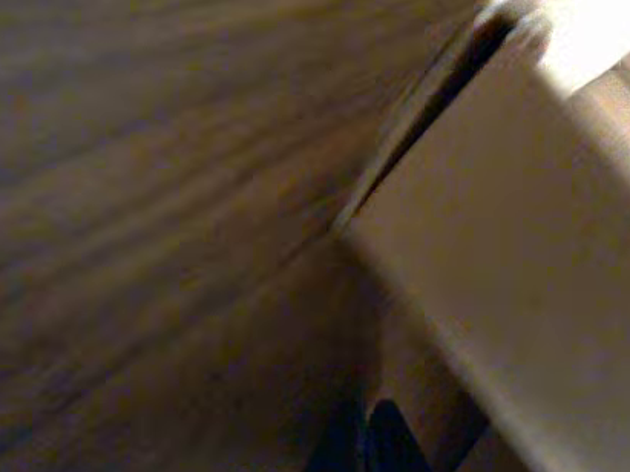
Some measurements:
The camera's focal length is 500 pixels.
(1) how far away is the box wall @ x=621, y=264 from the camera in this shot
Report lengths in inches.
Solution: 2.4
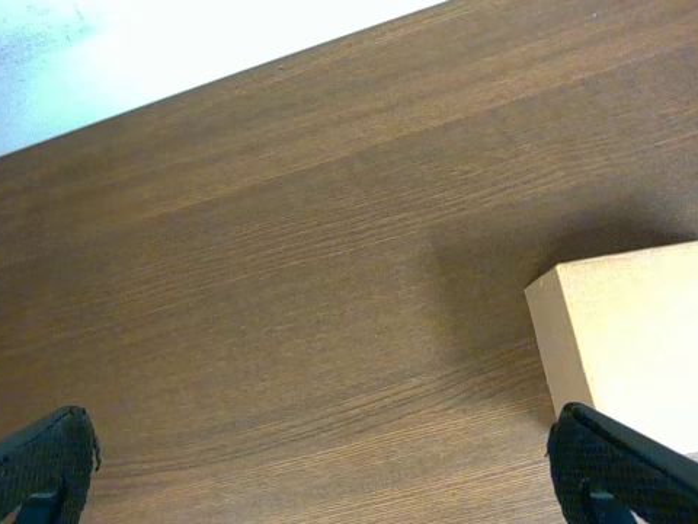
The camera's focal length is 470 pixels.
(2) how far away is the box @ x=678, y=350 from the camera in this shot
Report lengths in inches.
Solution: 12.4
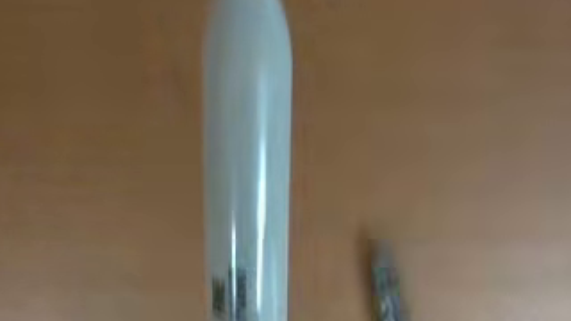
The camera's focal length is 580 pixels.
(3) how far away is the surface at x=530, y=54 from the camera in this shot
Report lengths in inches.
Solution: 9.6
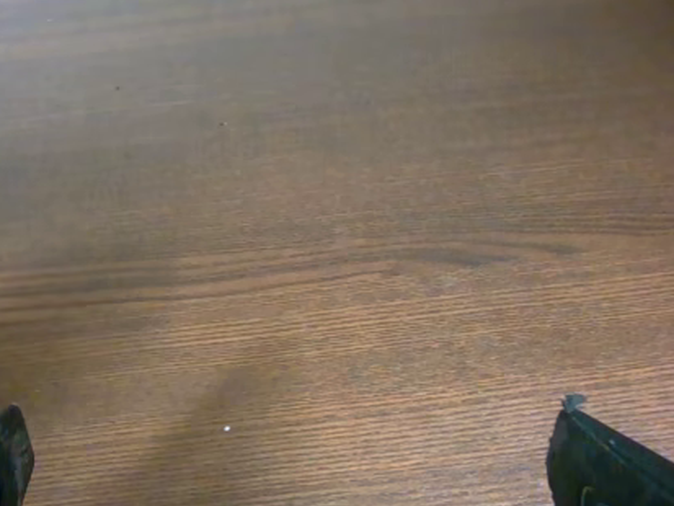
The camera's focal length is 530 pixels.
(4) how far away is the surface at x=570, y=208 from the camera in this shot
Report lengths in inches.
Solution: 12.4
